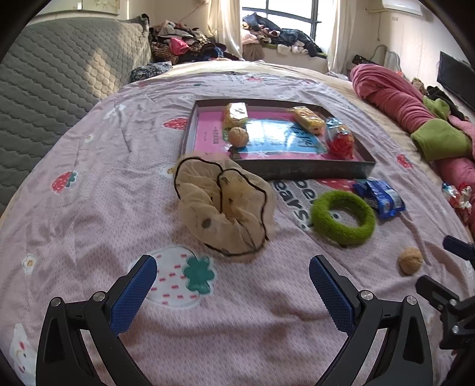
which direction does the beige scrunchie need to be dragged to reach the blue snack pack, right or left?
right
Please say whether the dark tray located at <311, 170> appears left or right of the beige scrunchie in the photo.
right
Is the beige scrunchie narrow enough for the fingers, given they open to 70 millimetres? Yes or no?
No.
